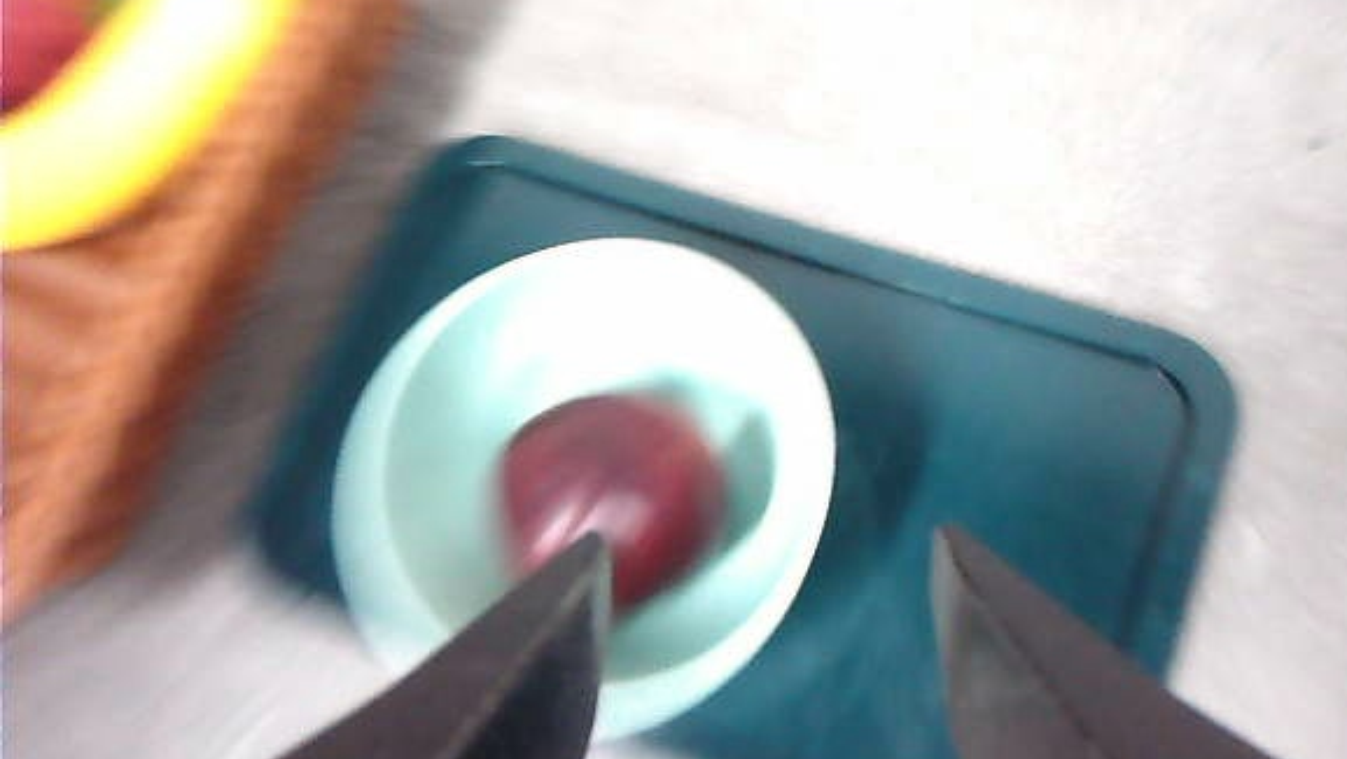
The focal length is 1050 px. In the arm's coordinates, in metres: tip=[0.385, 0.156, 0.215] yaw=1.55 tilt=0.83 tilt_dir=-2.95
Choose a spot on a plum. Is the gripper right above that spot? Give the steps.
Plum: at (612, 489)
Where the gripper would land: (908, 702)
Offset right in the image ≈ -0.063 m
Offset up in the image ≈ 0.043 m
Image right, in the arm's axes = (cos(yaw), sin(yaw)) = (cos(1.55), sin(1.55)) = (0.021, 1.000)
Image up, in the arm's axes = (-sin(yaw), cos(yaw)) = (-1.000, 0.021)
Move = offset right × image right + offset up × image up = -0.063 × (0.021, 1.000) + 0.043 × (-1.000, 0.021) = (-0.044, -0.062) m
Goal = tip + move = (0.385, 0.156) + (-0.044, -0.062) = (0.341, 0.094) m
Distance to move = √((-0.044)² + (-0.062)²) = 0.076 m
Lined up (within 0.02 m)? 0.076 ≥ 0.02, so no
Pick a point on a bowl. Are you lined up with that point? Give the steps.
Bowl: at (421, 456)
Where the gripper would land: (908, 702)
Offset right in the image ≈ -0.121 m
Offset up in the image ≈ 0.057 m
Image right, in the arm's axes = (cos(yaw), sin(yaw)) = (cos(1.55), sin(1.55)) = (0.021, 1.000)
Image up, in the arm's axes = (-sin(yaw), cos(yaw)) = (-1.000, 0.021)
Move = offset right × image right + offset up × image up = -0.121 × (0.021, 1.000) + 0.057 × (-1.000, 0.021) = (-0.060, -0.120) m
Goal = tip + move = (0.385, 0.156) + (-0.060, -0.120) = (0.325, 0.036) m
Distance to move = √((-0.060)² + (-0.120)²) = 0.134 m
Lined up (within 0.02 m)? 0.134 ≥ 0.02, so no
